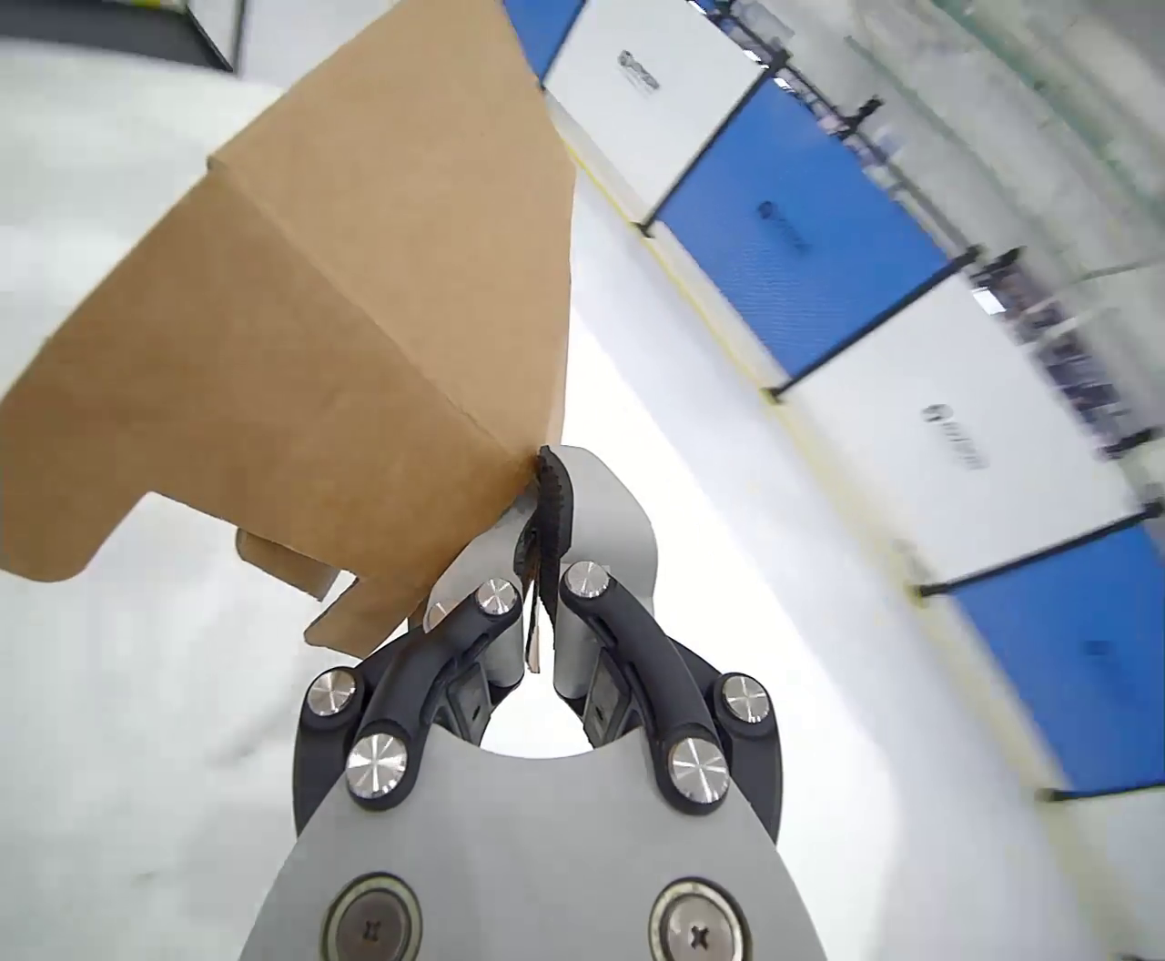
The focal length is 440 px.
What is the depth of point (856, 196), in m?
2.077
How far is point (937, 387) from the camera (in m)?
2.121
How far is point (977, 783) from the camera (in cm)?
175.8
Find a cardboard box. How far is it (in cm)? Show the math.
Pixel: (329, 355)
Endpoints: (168, 212), (503, 509)
Size in the image = √((503 - 168)² + (509 - 212)²) = 448 px
Physical size ≈ 8.2 cm
Distance = focal length × physical size / size in the image = 440 × 8.2 / 448 = 8.1 cm
